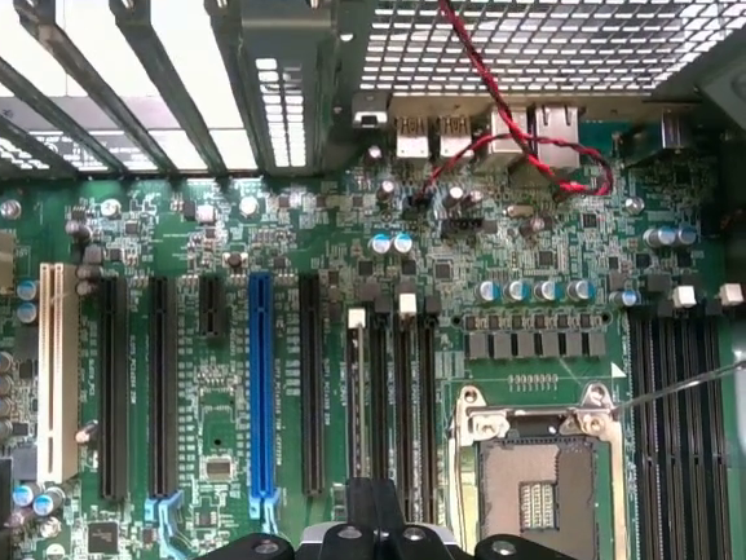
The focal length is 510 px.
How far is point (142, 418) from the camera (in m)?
0.212
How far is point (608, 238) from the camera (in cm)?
22.5
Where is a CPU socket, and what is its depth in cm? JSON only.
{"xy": [541, 486], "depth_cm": 21.7}
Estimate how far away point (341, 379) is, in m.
0.217
